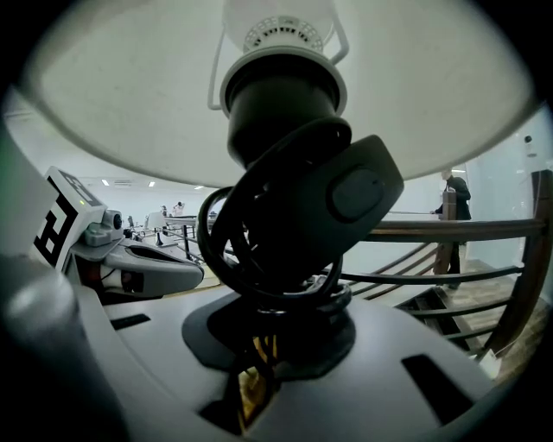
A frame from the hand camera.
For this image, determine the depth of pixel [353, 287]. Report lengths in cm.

182 centimetres

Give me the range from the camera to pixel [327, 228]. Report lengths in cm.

7 centimetres

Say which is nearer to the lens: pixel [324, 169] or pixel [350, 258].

pixel [324, 169]

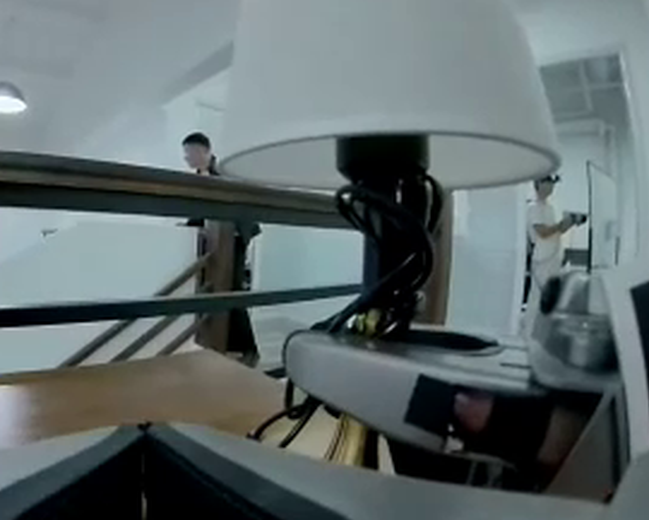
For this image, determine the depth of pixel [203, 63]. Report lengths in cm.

235 centimetres

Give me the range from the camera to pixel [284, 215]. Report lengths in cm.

81 centimetres

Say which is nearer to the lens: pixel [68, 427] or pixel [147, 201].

pixel [68, 427]

